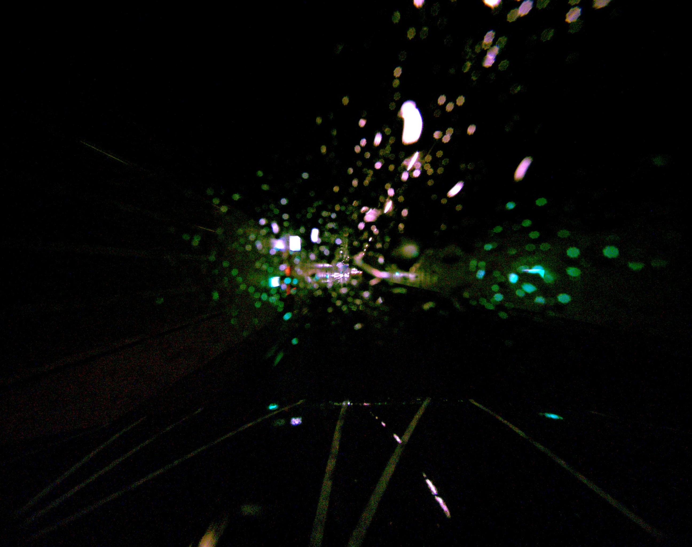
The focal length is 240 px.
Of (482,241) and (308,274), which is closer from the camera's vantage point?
(482,241)

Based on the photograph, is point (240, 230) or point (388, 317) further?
point (388, 317)

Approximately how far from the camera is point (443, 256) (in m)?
16.3

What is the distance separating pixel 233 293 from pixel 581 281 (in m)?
8.83

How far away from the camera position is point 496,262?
10.3 m

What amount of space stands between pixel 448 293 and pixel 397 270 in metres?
17.9

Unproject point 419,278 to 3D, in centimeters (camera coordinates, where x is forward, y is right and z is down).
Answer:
(2242, 662, 22)

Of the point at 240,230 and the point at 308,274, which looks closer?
the point at 240,230

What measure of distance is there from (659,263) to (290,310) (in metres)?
10.5

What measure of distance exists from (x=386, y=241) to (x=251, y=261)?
21759mm

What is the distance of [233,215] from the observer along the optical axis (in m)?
5.36

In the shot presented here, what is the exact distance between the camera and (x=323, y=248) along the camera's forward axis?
26.1 m

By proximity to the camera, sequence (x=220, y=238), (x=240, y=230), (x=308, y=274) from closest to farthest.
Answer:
1. (x=220, y=238)
2. (x=240, y=230)
3. (x=308, y=274)

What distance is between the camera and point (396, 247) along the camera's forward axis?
3377 cm

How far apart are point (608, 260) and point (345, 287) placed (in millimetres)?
23118

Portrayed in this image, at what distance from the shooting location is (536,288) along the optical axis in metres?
8.08

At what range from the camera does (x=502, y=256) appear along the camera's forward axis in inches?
391

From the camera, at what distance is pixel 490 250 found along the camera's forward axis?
1078 centimetres

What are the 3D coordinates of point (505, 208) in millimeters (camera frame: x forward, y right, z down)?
(9636, 6260, -2696)

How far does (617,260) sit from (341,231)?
50.8 ft

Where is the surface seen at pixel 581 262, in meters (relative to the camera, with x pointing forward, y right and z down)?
(6.49, 6.24, -0.37)

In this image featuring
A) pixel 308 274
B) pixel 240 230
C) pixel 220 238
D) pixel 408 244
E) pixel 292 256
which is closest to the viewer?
pixel 220 238

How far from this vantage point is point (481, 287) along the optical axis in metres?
11.6
